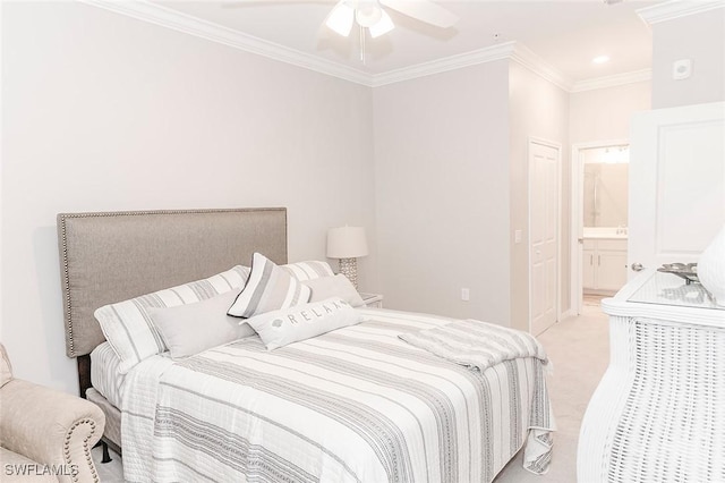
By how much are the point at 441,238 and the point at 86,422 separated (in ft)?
11.0

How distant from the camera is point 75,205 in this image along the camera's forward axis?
2750 mm

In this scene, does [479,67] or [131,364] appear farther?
[479,67]

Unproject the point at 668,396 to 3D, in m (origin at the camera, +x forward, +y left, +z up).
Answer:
(1.21, -0.76, -0.39)

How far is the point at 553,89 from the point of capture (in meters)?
4.98

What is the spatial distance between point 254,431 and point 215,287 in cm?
125

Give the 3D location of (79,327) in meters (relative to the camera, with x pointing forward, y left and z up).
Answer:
(2.64, 1.54, -0.46)

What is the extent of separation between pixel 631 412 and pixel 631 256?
236 cm

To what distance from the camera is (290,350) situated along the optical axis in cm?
246

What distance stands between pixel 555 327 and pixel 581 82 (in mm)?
2660

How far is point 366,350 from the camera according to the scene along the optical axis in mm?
2398

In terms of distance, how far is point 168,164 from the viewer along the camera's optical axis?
10.5 feet

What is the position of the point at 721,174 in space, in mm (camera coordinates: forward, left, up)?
(2951, -2176, 409)

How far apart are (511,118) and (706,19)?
143 centimetres

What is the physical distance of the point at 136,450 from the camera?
89.2 inches

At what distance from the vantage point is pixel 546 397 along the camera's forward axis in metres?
2.53

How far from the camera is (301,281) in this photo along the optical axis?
126 inches

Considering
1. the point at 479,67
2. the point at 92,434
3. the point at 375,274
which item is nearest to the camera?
the point at 92,434

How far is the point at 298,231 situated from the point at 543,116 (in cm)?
267

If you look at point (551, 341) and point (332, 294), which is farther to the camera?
point (551, 341)

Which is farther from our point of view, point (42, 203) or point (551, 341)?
point (551, 341)

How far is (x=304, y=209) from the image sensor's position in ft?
13.7

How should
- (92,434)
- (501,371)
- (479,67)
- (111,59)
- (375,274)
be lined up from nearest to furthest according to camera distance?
(92,434) → (501,371) → (111,59) → (479,67) → (375,274)
